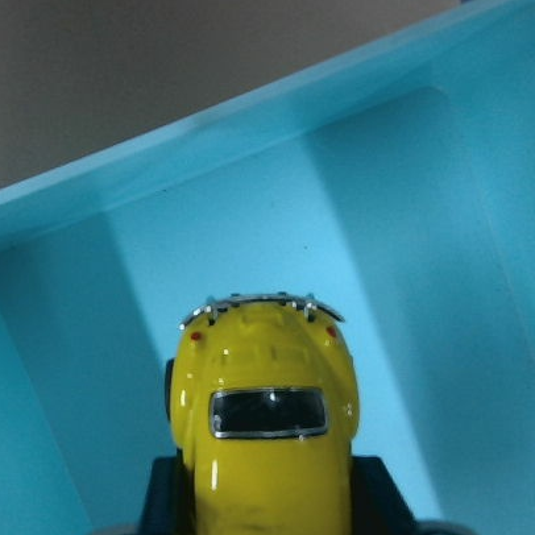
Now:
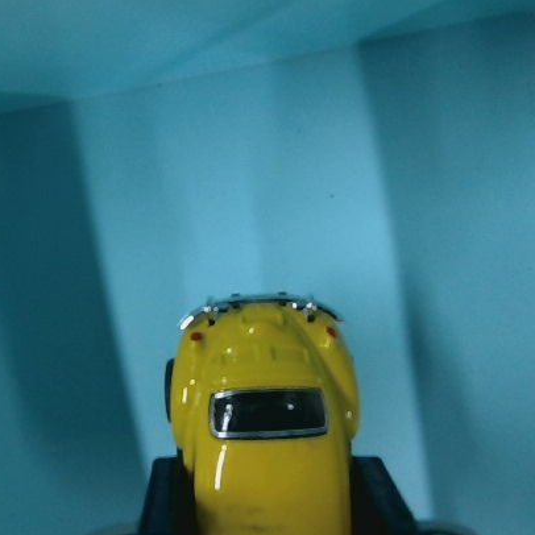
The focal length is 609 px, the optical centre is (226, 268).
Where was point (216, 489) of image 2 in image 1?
moved
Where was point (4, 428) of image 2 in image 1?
[93, 455]
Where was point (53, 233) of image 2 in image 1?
[106, 308]
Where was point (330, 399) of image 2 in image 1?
moved
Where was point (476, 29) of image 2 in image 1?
[393, 107]
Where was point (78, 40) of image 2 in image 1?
[105, 188]
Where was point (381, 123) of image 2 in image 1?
[333, 188]
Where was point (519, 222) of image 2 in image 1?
[452, 243]
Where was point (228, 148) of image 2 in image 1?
[223, 225]
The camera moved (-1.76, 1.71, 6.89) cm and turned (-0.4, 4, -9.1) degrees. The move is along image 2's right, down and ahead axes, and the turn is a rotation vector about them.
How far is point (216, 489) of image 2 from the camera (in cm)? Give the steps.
Match in image 1: it moved, so can't triangulate
Depth ≈ 13.0 cm
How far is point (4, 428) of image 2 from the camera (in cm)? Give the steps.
Match in image 1: (93, 455)
Lens distortion: small
With the camera's turn undone = (93, 455) rotated by (0.4, -4, 9.1) degrees = (20, 427)
Disparity in x = 20 - 4 = 16 px
Pixels from centre = 20 - 226 = -206 px
Depth = (focal length * move right - pixels from centre * move ahead) / disparity = (609 * (-1.76) - (-206) * 6.89) / 16 = (-1071.84 - (-1419.34)) / 16 = 347.5 / 16 = 21.7 cm
